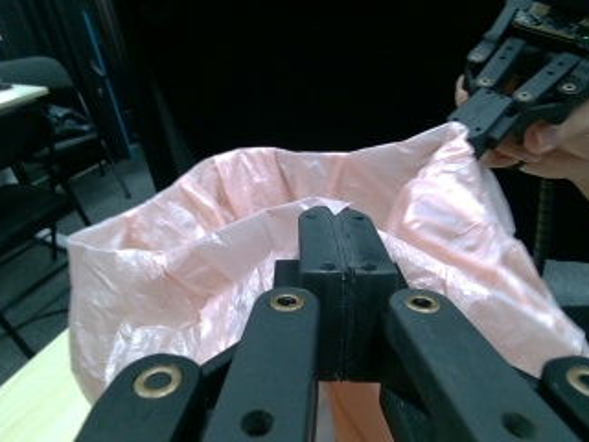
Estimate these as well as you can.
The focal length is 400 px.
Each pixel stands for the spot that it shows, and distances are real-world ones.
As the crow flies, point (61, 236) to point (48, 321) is 0.57 m.
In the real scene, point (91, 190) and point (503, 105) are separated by 2.60 m, point to point.
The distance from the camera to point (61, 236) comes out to 1.97 m.
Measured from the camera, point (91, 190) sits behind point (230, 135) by 0.84 m.
